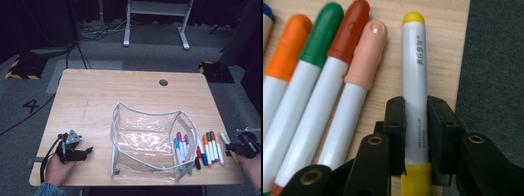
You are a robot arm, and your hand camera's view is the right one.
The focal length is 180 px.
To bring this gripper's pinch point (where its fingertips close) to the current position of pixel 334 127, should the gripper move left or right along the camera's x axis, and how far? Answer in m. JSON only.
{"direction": "left", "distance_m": 0.049}

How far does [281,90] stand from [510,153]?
86.4 centimetres

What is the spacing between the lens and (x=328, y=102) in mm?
114

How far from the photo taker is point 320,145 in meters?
0.119

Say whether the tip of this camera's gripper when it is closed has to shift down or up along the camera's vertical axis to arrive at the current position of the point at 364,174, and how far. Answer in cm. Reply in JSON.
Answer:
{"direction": "down", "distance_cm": 1.6}

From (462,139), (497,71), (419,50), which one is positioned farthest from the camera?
(497,71)

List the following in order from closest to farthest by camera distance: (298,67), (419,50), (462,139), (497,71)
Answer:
(462,139) → (419,50) → (298,67) → (497,71)

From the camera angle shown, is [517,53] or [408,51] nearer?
[408,51]

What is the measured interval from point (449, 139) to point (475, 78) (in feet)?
2.619

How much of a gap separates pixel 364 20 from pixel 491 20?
92.0cm

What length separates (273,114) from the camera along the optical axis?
0.116 m

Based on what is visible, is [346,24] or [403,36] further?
[346,24]

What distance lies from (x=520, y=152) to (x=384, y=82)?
0.839m

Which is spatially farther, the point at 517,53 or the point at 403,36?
the point at 517,53

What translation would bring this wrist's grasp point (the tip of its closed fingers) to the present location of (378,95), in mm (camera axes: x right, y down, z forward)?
(-23, -8, 12)

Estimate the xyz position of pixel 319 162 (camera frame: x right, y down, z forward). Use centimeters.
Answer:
(-4.5, 3.9, 10.9)

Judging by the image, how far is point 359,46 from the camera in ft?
0.383

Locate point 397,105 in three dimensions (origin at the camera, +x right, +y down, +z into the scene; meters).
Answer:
(0.002, 0.004, 0.085)

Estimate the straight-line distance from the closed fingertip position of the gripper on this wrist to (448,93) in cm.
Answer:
2.9

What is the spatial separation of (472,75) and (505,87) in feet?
0.508

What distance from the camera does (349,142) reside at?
0.114 meters

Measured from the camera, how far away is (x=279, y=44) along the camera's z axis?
0.387 ft

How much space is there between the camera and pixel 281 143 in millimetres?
110

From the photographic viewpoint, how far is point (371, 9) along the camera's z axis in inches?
5.37

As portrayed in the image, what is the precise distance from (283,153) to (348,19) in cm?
9.4

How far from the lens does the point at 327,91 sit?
0.113 m

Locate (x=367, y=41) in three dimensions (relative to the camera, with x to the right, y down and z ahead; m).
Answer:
(-0.017, -0.037, 0.116)
